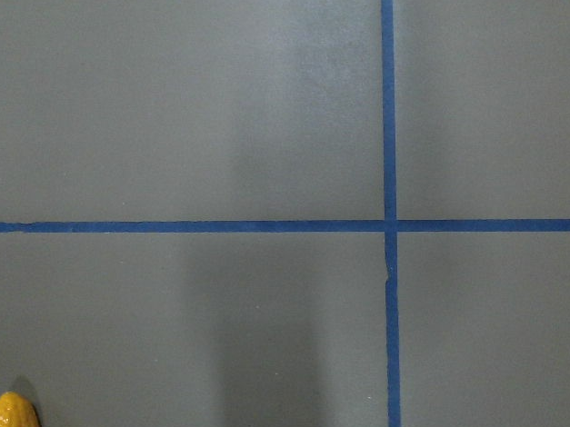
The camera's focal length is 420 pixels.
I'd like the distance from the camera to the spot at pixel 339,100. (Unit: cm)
36.5 centimeters

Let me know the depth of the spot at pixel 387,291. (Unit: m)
0.350 meters

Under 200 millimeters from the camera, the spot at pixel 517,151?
No

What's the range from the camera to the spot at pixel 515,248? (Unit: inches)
13.4 inches

